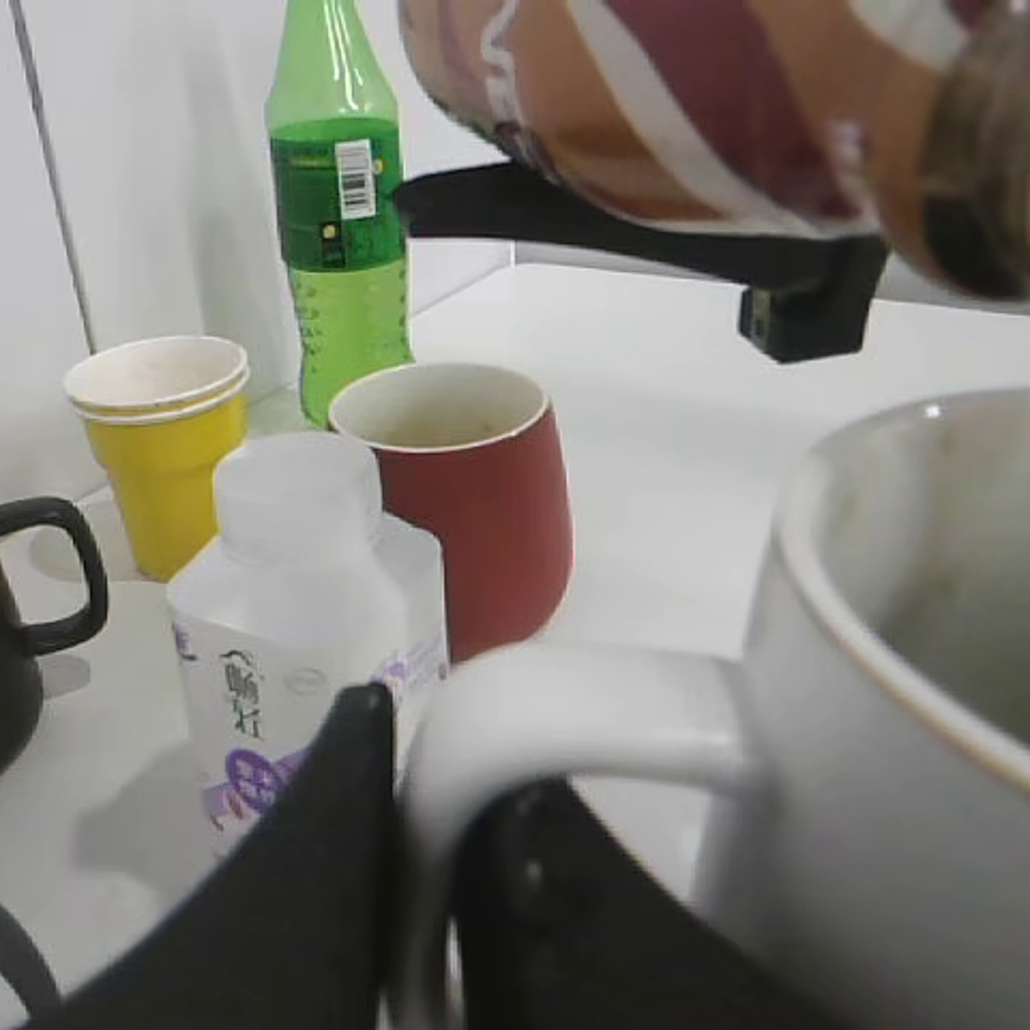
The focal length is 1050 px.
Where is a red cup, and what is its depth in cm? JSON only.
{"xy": [464, 455], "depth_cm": 33.2}
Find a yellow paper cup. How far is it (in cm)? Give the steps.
Position in the image: (164, 402)
Edge pixels: (110, 476), (245, 420)
Apparent size = sqrt((245 - 110)**2 + (476 - 420)**2) = 146 px
True size ~ 5.7 cm
Depth = focal length * true size / apparent size = 1050 * 5.7 / 146 = 41.0 cm
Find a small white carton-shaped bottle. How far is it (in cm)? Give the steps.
Position in the image: (310, 599)
Edge pixels: (180, 656), (442, 612)
Apparent size = sqrt((442 - 180)**2 + (656 - 612)**2) = 266 px
True size ~ 6.4 cm
Depth = focal length * true size / apparent size = 1050 * 6.4 / 266 = 25.3 cm
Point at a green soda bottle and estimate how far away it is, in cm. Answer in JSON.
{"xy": [329, 112], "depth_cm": 46.3}
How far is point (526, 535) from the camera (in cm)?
35.6
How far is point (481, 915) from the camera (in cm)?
8.0
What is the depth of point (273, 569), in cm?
24.3
